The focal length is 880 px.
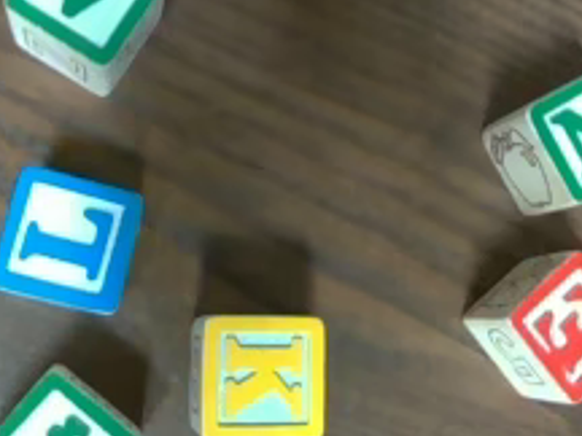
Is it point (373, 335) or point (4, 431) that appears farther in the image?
point (373, 335)

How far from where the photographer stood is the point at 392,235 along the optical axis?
256 mm

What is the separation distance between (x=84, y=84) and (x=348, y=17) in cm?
8.0

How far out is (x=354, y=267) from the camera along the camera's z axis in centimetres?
25.2

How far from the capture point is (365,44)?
261 mm

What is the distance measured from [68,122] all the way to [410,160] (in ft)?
0.324

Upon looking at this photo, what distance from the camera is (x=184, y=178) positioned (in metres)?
0.245

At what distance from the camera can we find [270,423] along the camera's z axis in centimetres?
21.2

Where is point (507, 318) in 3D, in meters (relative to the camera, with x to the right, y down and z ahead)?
(0.056, 0.026, 0.230)

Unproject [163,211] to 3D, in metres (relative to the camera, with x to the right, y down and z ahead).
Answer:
(-0.036, -0.002, 0.243)

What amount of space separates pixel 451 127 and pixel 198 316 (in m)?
0.094

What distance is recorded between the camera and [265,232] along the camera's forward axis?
0.814 feet

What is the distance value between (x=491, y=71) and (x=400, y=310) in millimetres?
79

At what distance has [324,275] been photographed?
250 millimetres

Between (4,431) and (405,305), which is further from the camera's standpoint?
(405,305)

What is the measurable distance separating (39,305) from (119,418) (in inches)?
1.72

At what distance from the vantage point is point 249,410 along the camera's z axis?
0.211 m

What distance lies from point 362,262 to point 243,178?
1.64 inches

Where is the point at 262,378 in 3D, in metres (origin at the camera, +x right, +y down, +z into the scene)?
(-0.007, 0.039, 0.212)

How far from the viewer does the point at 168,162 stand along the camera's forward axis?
244 millimetres
